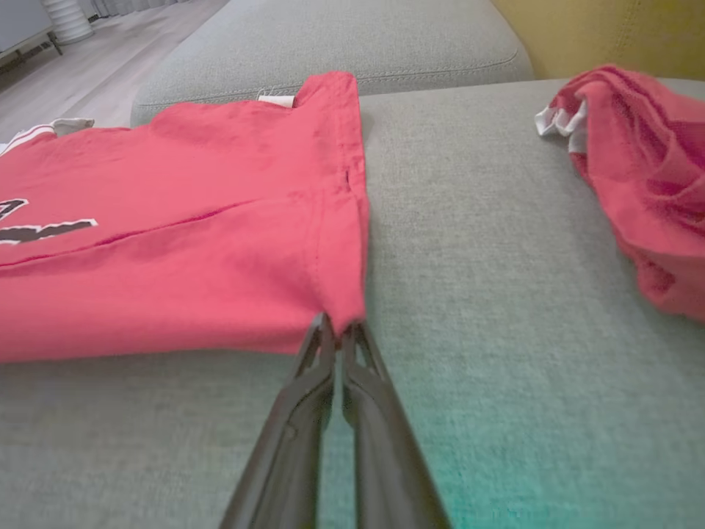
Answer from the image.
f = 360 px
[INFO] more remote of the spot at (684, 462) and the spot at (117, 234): The spot at (117, 234)
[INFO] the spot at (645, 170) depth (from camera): 13.5 centimetres
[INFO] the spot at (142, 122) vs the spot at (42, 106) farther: The spot at (42, 106)
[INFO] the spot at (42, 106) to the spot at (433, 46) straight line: 199.1 centimetres
